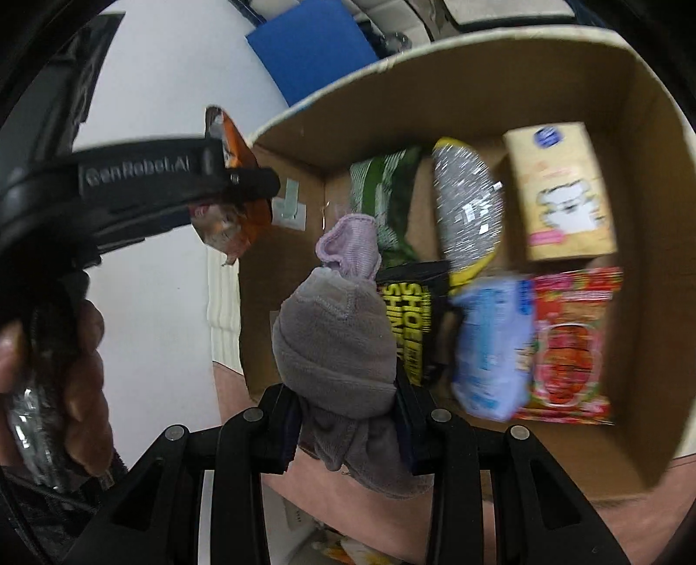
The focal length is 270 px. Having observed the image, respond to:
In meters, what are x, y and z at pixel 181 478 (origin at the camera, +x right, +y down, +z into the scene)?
(-0.043, 0.048, 0.046)

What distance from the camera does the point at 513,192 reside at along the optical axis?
0.17 m

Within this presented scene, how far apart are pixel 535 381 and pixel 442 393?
0.276 ft

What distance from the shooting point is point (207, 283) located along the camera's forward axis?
0.51 meters

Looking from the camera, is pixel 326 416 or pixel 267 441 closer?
pixel 267 441

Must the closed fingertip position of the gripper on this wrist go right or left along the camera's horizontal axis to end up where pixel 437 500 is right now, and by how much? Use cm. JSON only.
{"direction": "right", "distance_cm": 2.1}

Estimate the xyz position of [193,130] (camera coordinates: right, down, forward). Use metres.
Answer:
(-0.341, -0.361, 0.436)

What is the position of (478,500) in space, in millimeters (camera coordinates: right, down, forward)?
(30, 47, 42)

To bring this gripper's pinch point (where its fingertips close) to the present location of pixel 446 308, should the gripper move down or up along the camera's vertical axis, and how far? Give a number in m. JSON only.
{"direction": "up", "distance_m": 0.026}

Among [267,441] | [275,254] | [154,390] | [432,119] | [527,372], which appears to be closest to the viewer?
[267,441]

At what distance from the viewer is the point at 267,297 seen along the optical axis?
0.776ft

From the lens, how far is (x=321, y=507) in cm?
32.4

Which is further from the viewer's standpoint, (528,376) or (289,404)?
(528,376)

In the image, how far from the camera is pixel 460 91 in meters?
0.13

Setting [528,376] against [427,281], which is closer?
[528,376]

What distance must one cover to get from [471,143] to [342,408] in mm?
223

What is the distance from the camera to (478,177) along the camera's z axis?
0.17 m

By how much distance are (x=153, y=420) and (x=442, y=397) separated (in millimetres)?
532

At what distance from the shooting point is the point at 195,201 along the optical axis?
0.09 metres

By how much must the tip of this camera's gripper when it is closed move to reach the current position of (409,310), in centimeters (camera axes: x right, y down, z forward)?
(4.5, -2.3, 6.6)

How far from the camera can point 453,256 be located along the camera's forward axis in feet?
0.60

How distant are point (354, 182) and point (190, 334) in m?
0.46

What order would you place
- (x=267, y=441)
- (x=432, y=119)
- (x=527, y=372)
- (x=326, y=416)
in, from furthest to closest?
(x=432, y=119) > (x=527, y=372) > (x=326, y=416) > (x=267, y=441)

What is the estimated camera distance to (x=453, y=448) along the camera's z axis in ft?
0.20

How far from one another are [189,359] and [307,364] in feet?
1.66

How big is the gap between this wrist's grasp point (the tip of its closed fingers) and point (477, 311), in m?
0.09

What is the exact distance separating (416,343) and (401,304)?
3.2 cm
